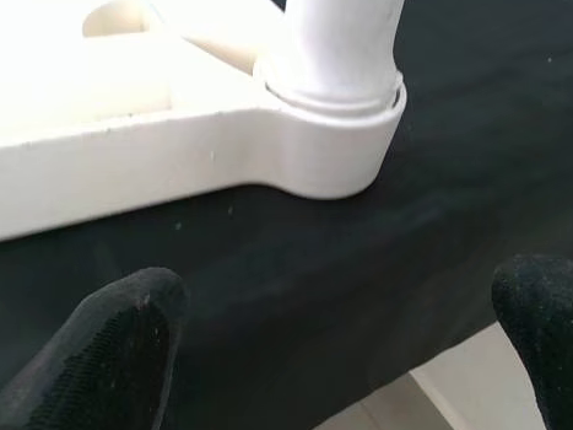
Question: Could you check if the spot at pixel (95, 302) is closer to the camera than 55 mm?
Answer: no

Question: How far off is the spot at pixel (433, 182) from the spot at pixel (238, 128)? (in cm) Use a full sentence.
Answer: As the crow flies, the spot at pixel (238, 128) to the spot at pixel (433, 182) is 10.5 cm.

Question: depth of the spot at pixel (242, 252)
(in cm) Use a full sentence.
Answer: Along the camera's viewing axis, the spot at pixel (242, 252) is 21.1 cm out.

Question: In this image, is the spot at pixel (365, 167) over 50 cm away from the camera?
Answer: no

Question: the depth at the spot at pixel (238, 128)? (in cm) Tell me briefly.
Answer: The depth of the spot at pixel (238, 128) is 21.4 cm.

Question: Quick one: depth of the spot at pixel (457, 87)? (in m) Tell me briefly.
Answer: The spot at pixel (457, 87) sits 0.322 m from the camera.

